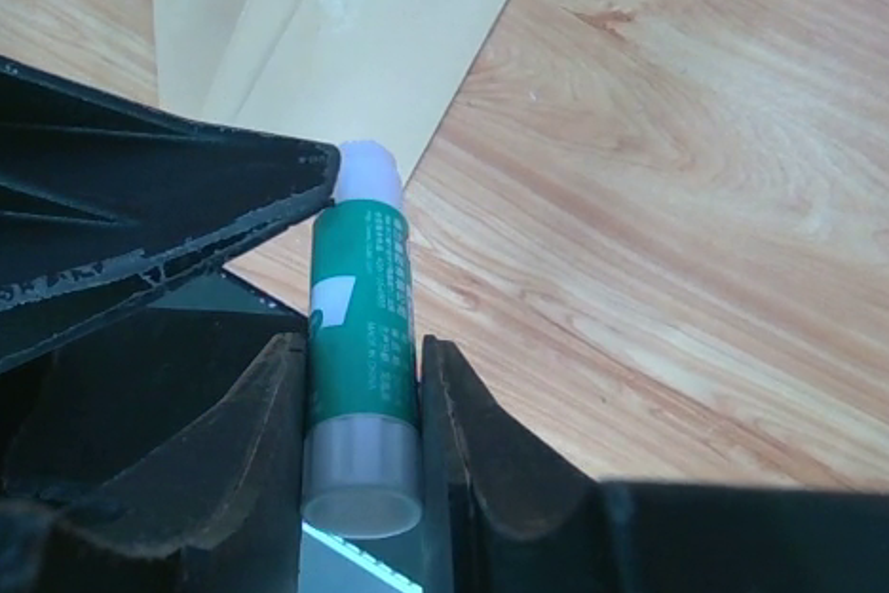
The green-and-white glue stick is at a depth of 4.6 in.
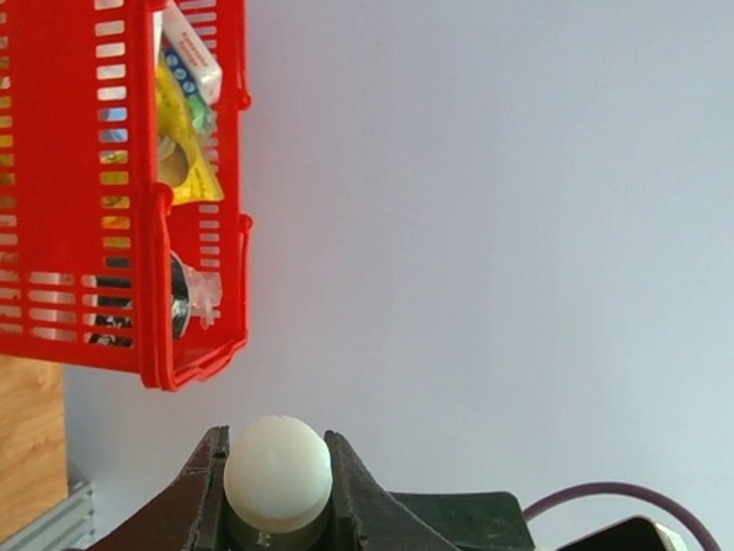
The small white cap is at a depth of 3.9 in.
